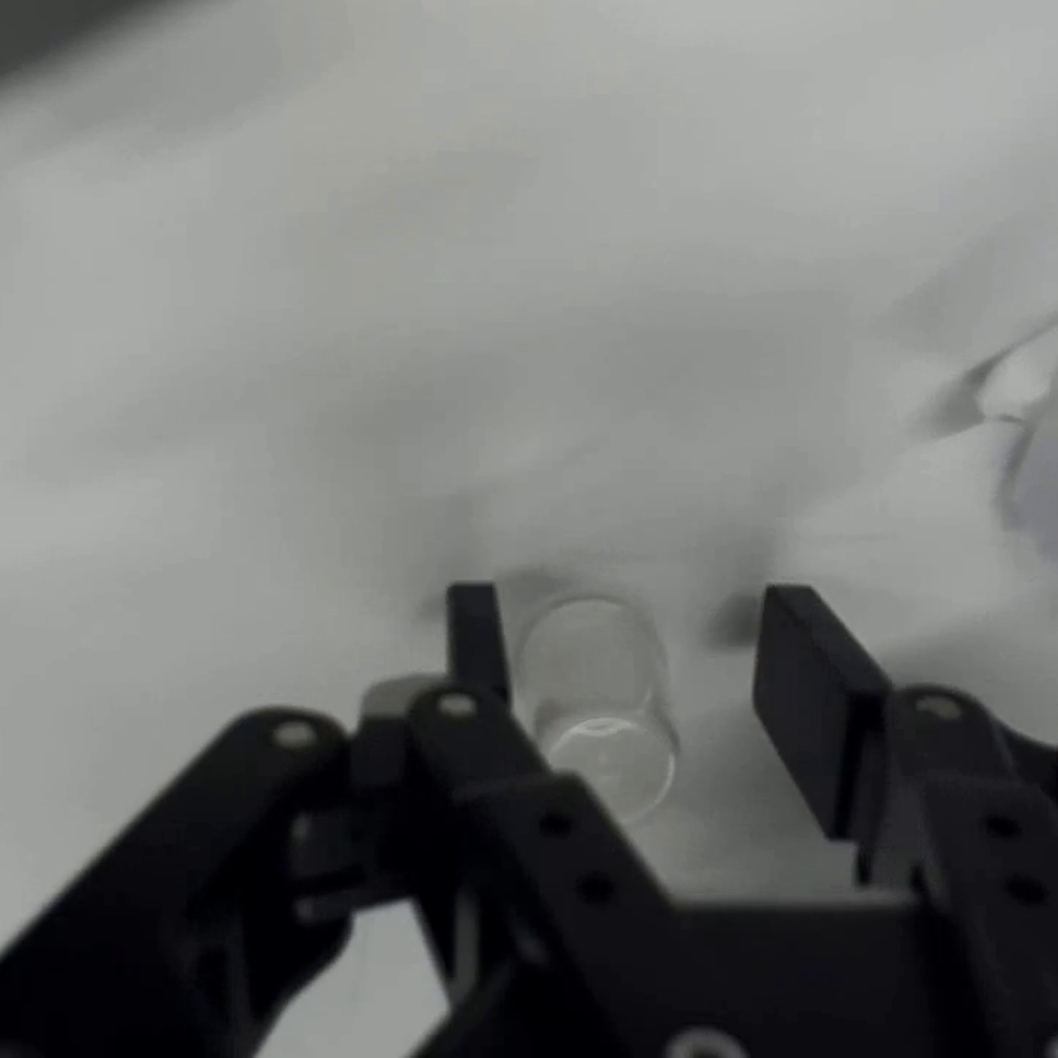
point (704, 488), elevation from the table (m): 0.00
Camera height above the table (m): 0.17
